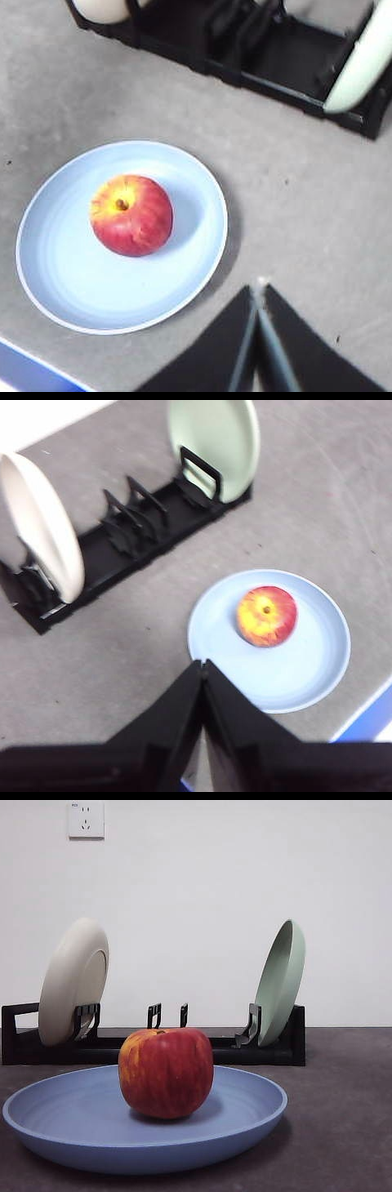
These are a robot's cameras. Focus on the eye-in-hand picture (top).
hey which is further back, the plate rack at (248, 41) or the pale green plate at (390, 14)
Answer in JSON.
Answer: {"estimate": "plate rack"}
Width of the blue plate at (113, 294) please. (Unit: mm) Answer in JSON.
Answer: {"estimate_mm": 200}
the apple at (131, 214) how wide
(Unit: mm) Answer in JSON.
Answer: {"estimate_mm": 71}
